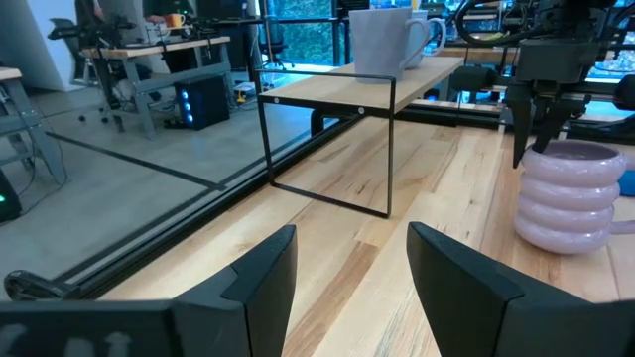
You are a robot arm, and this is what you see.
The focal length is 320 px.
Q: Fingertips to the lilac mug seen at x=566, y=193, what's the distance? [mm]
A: 307 mm
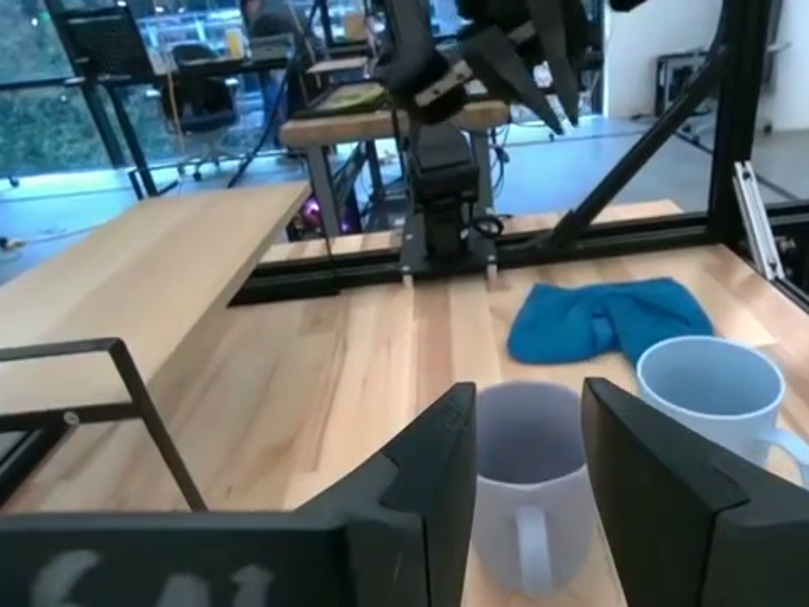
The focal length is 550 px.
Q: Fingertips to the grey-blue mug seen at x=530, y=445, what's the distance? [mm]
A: 250 mm
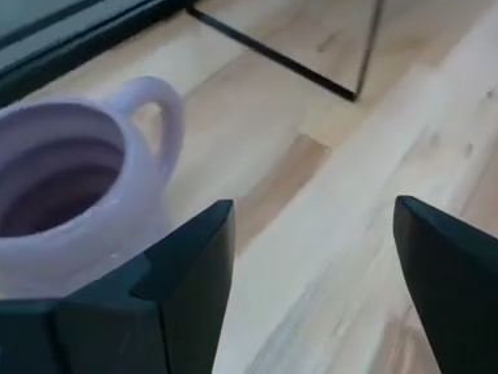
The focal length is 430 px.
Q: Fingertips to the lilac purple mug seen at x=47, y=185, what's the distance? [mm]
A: 165 mm
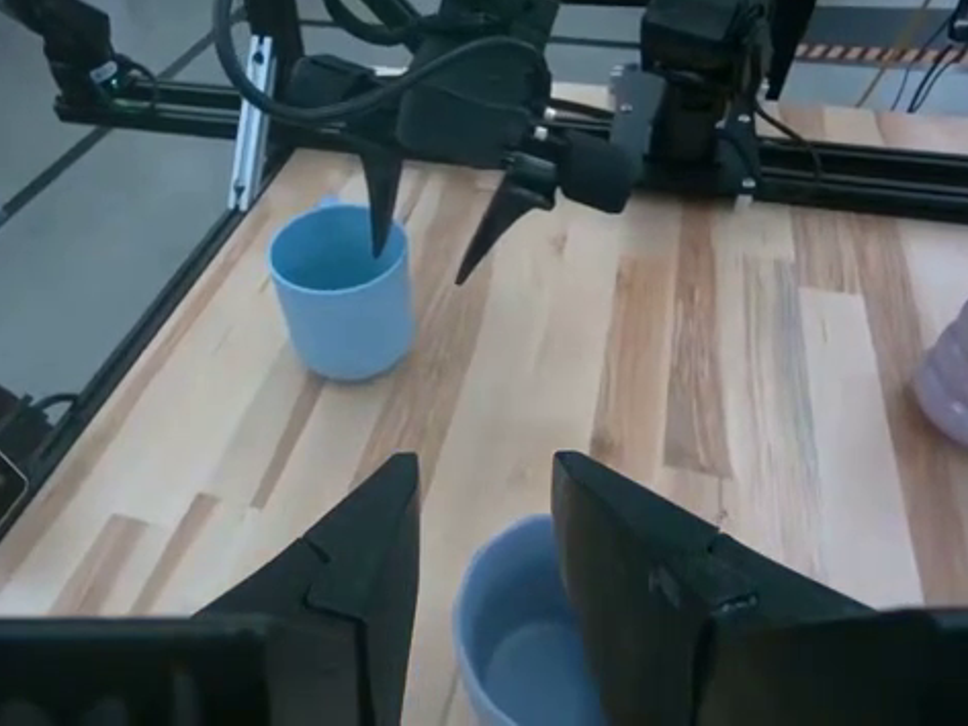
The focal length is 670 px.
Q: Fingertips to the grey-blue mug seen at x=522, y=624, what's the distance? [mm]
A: 245 mm
